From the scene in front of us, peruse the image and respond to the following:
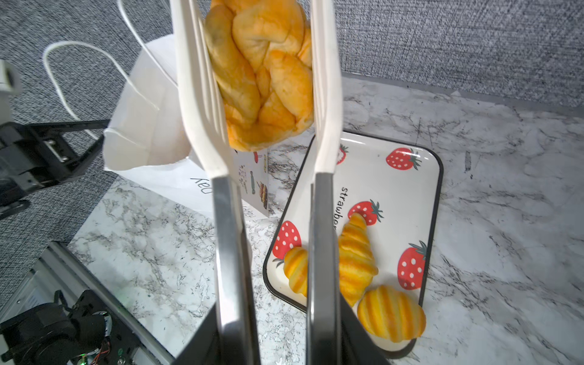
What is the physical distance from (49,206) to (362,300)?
2.512ft

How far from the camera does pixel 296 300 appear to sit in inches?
14.42

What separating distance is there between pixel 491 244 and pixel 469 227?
36mm

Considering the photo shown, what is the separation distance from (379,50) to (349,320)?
0.590 metres

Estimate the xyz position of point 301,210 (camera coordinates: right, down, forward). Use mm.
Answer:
(40, 71, 437)

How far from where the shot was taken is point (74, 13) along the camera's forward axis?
48.9 cm

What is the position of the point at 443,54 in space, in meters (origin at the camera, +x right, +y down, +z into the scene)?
(0.353, -0.248, 0.448)

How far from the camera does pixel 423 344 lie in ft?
1.033

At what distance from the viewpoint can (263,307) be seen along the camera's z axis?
385mm

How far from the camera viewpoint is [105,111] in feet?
1.961

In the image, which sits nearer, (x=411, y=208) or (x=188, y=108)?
(x=188, y=108)

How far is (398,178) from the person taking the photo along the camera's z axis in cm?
41.7

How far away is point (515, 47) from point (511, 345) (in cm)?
47.7

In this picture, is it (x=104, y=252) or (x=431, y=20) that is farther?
(x=104, y=252)

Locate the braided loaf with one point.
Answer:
(265, 79)

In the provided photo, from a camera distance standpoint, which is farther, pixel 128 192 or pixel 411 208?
pixel 128 192

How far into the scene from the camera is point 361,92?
1.722ft

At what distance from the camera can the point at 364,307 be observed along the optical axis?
31.9cm
